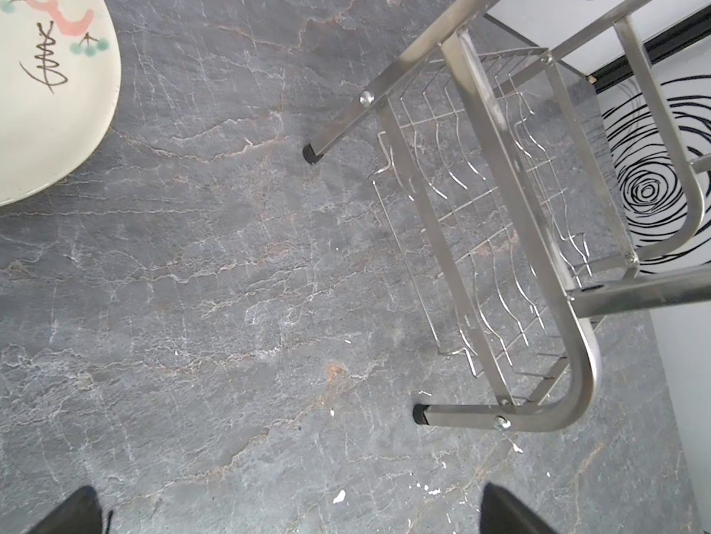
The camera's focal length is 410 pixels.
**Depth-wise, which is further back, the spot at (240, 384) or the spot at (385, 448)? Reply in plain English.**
the spot at (385, 448)

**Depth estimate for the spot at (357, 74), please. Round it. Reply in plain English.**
41 centimetres.

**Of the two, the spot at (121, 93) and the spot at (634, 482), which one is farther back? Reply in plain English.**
That would be the spot at (634, 482).

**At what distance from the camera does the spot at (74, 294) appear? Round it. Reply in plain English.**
21 centimetres or so.

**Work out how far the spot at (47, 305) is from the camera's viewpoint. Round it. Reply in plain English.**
Somewhere near 20 centimetres.

